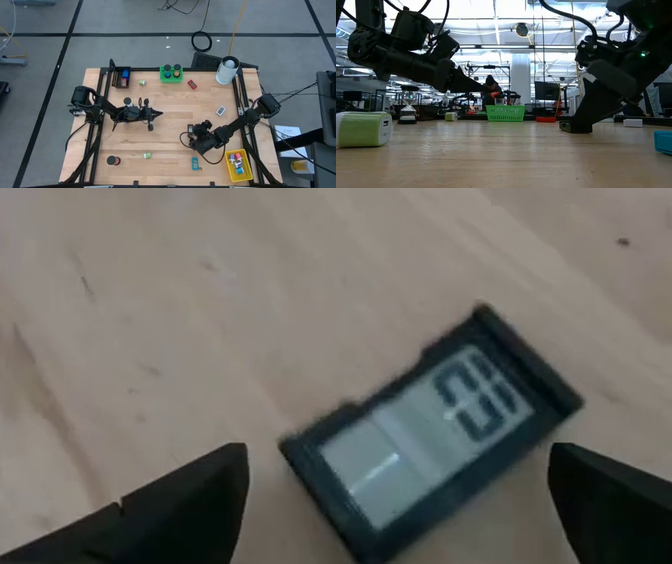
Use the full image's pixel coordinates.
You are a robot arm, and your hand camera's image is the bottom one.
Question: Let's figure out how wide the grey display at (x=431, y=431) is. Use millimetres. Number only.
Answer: 32

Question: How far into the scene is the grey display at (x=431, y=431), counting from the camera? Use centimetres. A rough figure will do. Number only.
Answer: 11

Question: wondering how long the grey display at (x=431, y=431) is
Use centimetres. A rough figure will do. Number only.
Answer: 6

